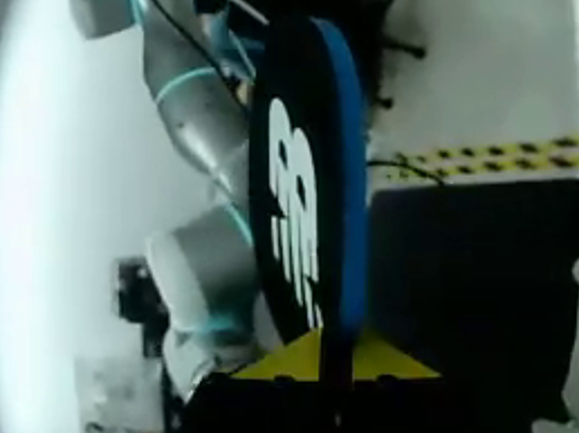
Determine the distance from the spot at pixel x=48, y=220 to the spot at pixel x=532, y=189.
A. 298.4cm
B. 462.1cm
A. 298.4cm
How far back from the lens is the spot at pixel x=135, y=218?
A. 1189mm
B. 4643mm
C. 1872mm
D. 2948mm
D. 2948mm
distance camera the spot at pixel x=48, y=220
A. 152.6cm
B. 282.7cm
B. 282.7cm
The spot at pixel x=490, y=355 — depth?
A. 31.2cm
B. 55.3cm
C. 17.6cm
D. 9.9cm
B. 55.3cm
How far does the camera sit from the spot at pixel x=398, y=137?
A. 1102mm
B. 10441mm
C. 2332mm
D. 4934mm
C. 2332mm
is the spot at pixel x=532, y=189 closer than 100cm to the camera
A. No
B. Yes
B. Yes
